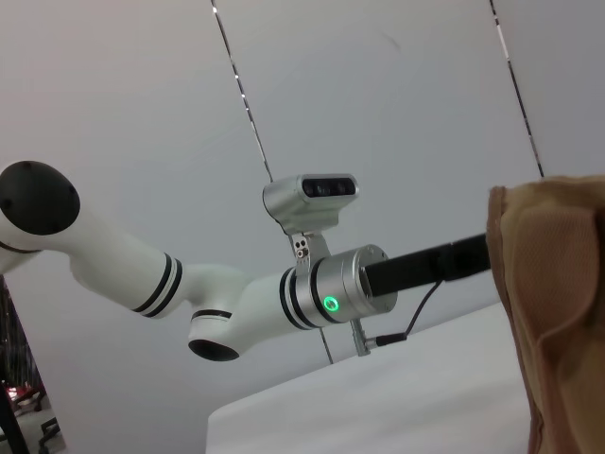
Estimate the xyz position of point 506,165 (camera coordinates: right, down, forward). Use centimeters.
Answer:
(30.6, -9.9, 89.5)

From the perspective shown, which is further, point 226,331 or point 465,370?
point 465,370

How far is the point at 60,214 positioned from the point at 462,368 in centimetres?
47.9

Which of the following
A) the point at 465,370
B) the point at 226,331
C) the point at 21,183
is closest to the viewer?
the point at 21,183

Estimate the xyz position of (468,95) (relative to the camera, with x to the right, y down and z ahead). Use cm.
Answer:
(24.4, -20.4, 88.1)

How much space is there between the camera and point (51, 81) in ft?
2.589

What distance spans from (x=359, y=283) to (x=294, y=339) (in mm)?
424

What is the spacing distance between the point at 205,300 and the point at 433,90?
518 mm

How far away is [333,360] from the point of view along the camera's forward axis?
0.868 metres

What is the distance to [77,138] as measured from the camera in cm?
79.7

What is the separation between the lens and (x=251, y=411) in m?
0.769

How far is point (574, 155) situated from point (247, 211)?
482mm

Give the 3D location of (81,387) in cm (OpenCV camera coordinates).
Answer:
(-32.1, 22.4, 81.5)

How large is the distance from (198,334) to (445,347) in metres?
0.383

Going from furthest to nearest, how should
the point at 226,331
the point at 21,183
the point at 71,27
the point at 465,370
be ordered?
the point at 71,27 → the point at 465,370 → the point at 226,331 → the point at 21,183

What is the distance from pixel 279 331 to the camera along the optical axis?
1.689 feet

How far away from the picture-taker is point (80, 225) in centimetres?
46.7

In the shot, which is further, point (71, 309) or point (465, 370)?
point (71, 309)

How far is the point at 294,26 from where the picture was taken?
0.836 metres

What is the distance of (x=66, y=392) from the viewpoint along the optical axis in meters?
0.813

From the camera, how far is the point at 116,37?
800 millimetres

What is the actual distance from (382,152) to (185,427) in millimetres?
498

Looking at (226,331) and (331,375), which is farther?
(331,375)
